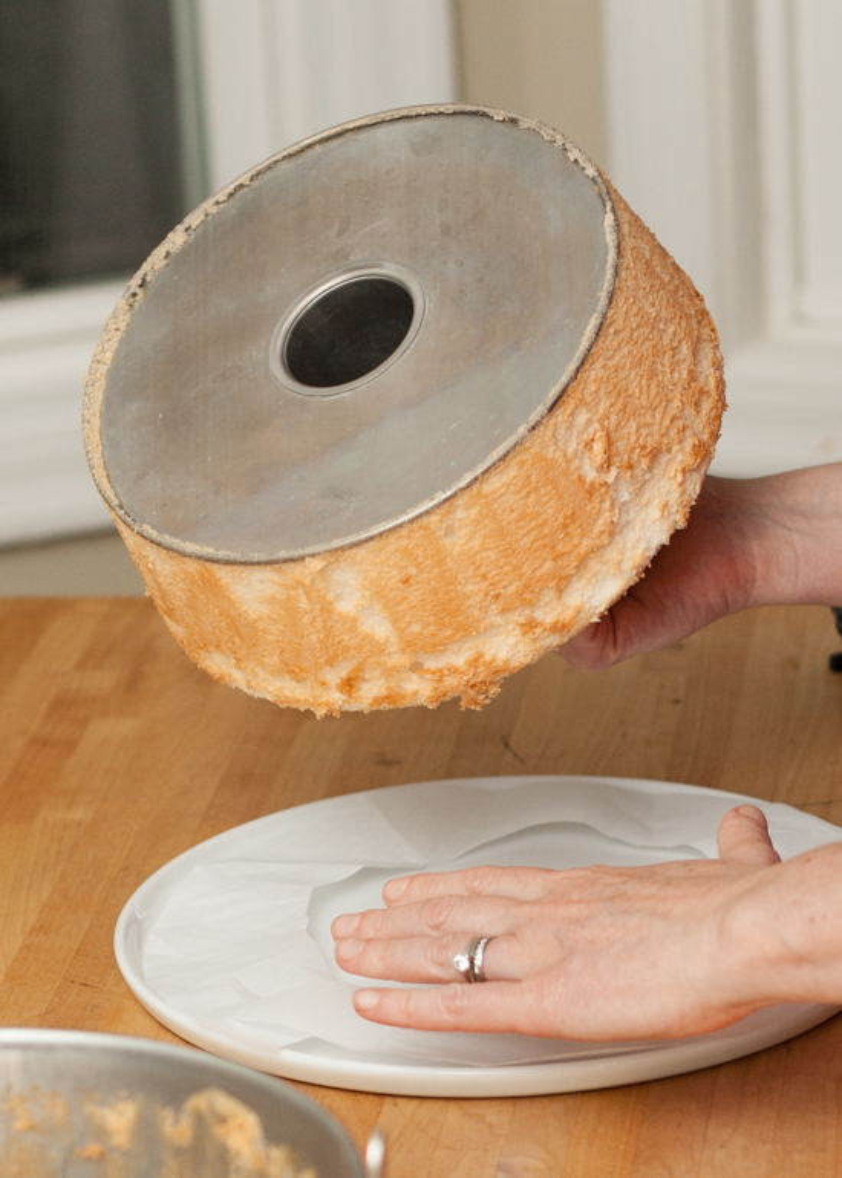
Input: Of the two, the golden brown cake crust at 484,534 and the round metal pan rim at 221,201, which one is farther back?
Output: the round metal pan rim
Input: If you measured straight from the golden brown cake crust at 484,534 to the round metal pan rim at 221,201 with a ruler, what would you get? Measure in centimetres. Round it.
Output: 22 centimetres
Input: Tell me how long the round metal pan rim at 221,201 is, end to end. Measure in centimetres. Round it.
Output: 24 centimetres
